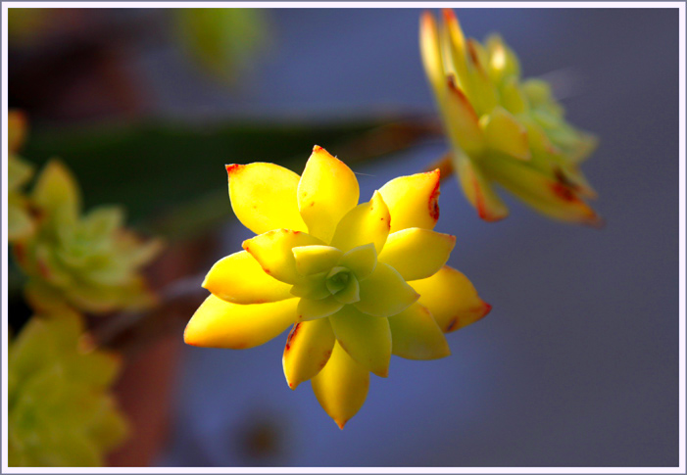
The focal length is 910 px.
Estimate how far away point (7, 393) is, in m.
0.206
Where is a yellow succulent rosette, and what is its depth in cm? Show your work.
Location: (334, 278)
Opposite edges: (220, 261), (490, 308)
Size in pixels = sqrt((490 - 220)^2 + (308 - 261)^2) = 274 px
Real size ≈ 5.0 cm
Depth = focal length * real size / size in pixels = 910 * 5.0 / 274 = 16.6 cm
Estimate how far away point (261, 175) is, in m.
0.166
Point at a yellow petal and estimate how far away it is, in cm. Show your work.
Location: (238, 323)
Opposite edges: (183, 332), (295, 315)
Size in pixels = sqrt((295 - 183)^2 + (332 - 315)^2) = 113 px
Real size ≈ 2.1 cm
Depth = focal length * real size / size in pixels = 910 * 2.1 / 113 = 16.9 cm
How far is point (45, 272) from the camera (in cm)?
21.3
